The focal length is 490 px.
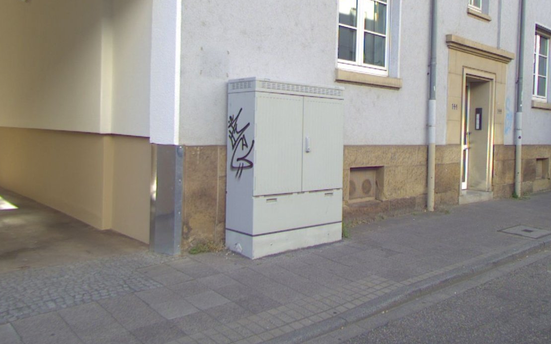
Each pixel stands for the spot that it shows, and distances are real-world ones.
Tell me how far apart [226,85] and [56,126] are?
11.5ft

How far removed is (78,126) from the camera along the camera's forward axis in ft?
22.5

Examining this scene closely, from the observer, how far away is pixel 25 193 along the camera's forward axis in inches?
357

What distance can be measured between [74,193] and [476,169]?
7.63 m

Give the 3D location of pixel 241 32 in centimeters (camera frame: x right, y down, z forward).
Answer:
(-38, -152, 552)

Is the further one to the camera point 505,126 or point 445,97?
point 505,126

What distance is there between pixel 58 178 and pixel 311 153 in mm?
4323

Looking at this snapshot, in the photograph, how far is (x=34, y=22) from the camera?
27.0 feet

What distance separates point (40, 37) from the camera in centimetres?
801

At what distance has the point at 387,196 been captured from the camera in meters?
7.57

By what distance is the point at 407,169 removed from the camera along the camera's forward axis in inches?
308

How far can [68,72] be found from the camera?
712 centimetres

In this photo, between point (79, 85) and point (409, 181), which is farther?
point (409, 181)

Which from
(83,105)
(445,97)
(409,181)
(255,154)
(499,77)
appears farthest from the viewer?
(499,77)

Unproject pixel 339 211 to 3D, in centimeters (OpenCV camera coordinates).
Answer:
(89, 52, 683)

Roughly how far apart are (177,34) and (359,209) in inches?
141

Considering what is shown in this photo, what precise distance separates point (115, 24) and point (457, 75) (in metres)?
5.87

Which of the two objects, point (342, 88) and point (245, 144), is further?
point (342, 88)

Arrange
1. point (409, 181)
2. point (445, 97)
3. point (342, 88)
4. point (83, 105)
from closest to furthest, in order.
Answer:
point (342, 88) → point (83, 105) → point (409, 181) → point (445, 97)

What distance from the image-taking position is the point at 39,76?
26.7ft

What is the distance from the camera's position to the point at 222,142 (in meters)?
5.51

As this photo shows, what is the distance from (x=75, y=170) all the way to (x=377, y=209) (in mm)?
4446

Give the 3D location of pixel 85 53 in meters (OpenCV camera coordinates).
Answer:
(-2.53, -1.53, 6.60)
